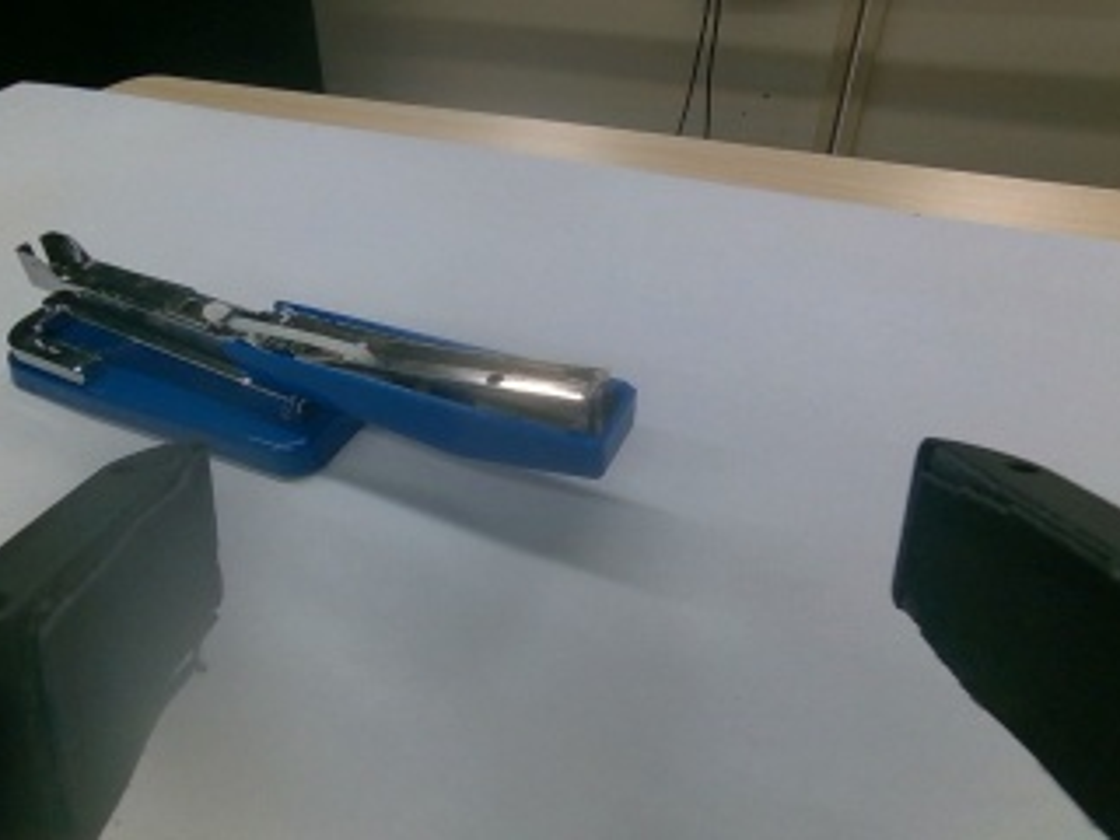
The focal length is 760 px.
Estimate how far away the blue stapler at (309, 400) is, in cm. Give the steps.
Real size ≈ 4.7 cm
Edge pixels: (291, 474), (331, 311)
Apparent size = √((331 − 291)² + (474 − 311)²) = 168 px
Distance = focal length × real size / apparent size = 760 × 4.7 / 168 = 21.3 cm
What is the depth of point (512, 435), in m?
0.176
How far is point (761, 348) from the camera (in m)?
0.242
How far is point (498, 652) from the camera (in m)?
0.166
